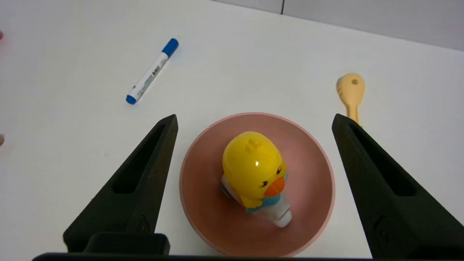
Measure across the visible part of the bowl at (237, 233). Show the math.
Actual size ≈ 15.1 cm
Edge pixels: (179, 184), (334, 184)
Size in pixels = 334 - 179 = 155 px
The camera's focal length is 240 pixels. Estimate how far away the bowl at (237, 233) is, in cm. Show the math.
Distance = focal length × actual size / size in pixels = 240 × 15.1 / 155 = 23.4 cm
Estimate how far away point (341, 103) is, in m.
0.373
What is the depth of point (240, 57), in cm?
43.1
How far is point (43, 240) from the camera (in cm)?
27.8
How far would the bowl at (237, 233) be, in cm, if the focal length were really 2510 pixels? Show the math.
Distance = focal length × actual size / size in pixels = 2510 × 15.1 / 155 = 244.5 cm
